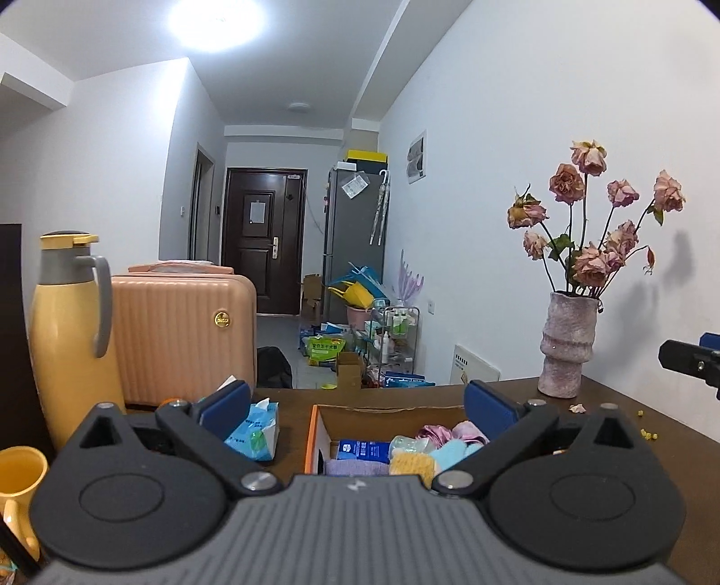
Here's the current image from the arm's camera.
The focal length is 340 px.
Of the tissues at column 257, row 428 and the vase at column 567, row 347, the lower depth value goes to the tissues.
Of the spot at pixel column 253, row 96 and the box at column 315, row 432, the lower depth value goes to the box at column 315, row 432.
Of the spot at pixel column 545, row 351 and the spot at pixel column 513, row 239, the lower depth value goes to the spot at pixel column 545, row 351.
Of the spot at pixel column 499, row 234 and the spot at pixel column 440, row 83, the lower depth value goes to the spot at pixel column 499, row 234.
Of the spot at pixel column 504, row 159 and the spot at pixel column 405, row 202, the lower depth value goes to the spot at pixel column 504, row 159.
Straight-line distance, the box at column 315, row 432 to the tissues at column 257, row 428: 0.08 m.
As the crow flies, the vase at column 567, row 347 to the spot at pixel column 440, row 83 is 1.94 m.
